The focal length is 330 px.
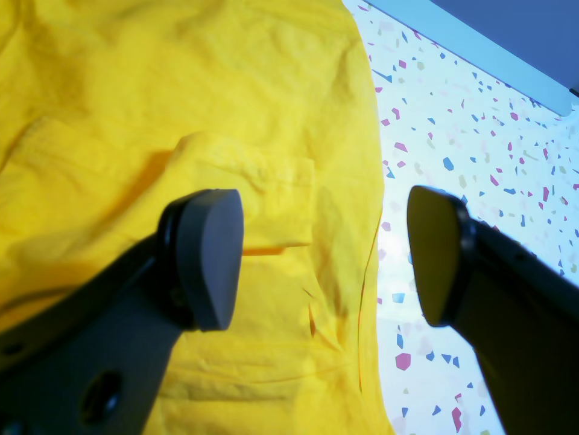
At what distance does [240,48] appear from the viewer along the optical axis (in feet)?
0.848

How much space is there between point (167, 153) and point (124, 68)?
0.202 feet

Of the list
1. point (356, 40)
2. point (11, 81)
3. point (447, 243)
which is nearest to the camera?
point (447, 243)

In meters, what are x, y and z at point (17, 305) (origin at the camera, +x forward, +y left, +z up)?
(0.165, 0.126, -0.041)

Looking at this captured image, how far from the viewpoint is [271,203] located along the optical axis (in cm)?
23.0

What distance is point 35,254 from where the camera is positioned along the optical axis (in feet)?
0.570

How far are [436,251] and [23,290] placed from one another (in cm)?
18.6

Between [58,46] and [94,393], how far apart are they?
22.0cm

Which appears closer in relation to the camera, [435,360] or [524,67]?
[435,360]

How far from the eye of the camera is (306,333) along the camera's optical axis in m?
0.210

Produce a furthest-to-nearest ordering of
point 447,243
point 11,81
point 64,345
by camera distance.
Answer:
point 11,81 → point 447,243 → point 64,345

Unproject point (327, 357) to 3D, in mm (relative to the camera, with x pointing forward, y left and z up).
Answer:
(210, -25, -90)

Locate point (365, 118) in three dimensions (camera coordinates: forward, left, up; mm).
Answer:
(285, -67, 87)

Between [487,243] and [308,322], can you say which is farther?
[308,322]

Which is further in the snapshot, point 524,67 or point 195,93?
point 524,67

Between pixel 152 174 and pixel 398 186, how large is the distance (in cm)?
19.1

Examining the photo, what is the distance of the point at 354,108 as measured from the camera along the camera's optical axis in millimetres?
284

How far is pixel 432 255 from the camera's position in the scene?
3.54 inches

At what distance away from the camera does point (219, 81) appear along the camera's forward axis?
0.797 feet

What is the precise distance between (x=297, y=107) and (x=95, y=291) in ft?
0.729

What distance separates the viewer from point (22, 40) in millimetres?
202

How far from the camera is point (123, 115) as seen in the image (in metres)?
0.211

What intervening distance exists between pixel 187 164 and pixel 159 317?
5.61 inches
